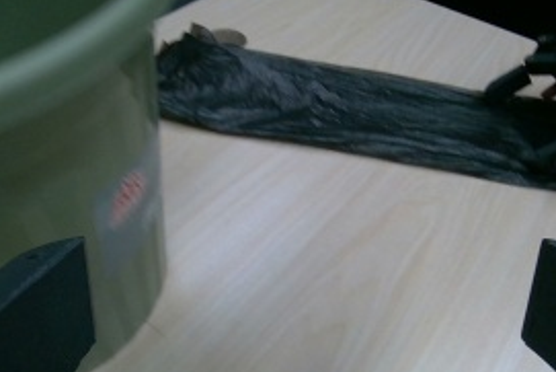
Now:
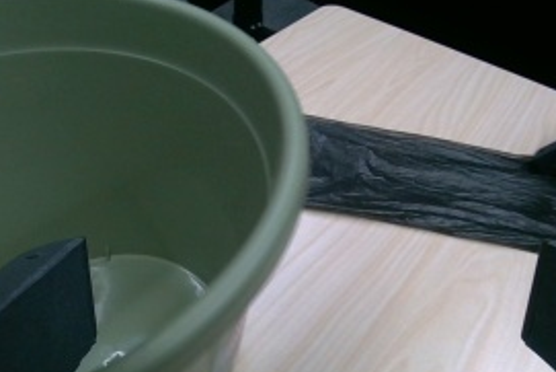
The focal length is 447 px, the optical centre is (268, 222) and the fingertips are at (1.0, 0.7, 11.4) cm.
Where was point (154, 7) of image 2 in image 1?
out of view
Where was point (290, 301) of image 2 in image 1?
[228, 220]
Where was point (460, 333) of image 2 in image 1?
[398, 250]
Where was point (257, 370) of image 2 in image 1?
[188, 281]
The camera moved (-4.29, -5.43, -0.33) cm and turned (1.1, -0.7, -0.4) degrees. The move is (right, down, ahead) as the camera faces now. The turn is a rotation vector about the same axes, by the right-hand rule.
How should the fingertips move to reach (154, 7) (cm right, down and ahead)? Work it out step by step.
Same point in image 1: out of view, so can't triangulate
Depth by eye ≈ 21.5 cm
Right of the camera = (x - centre x) * depth / focal length = (154 - 268) * 21.5 / 447 = -5.5 cm
Down from the camera = (y - centre y) * depth / focal length = (7 - 222) * 21.5 / 447 = -10.3 cm
From the fingertips = (right, down, depth) - fingertips = (-5.5, -10.3, 21.5) - (1.0, 0.7, 11.4) = (-6.5, -11.0, 10.1) cm
Would closing now pinch that exact spot? no
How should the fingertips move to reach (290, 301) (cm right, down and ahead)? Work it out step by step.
Same point in image 1: (228, 220)
Lens distortion: small
Corrected for the turn = (228, 220) rotated by (-1.1, 0.7, 0.4) degrees = (233, 228)
Shift in y = 228 - 301 = -73 px
Pixels from centre = 228 - 222 = 6 px
Depth = (focal length * move down - pixels from centre * move ahead) / shift = (447 * (-5.43) - 6 * (-0.33)) / (-73) = (-2427.21 - (-1.98)) / (-73) = -2425.23 / (-73) = 33.2 cm
Right of the camera = (x - centre x) * depth / focal length = (290 - 268) * 33.2 / 447 = 1.6 cm
Down from the camera = (y - centre y) * depth / focal length = (301 - 222) * 33.2 / 447 = 5.9 cm
From the fingertips = (right, down, depth) - fingertips = (1.6, 5.9, 33.2) - (1.0, 0.7, 11.4) = (0.6, 5.2, 21.8) cm
Would closing now pinch that exact spot? no
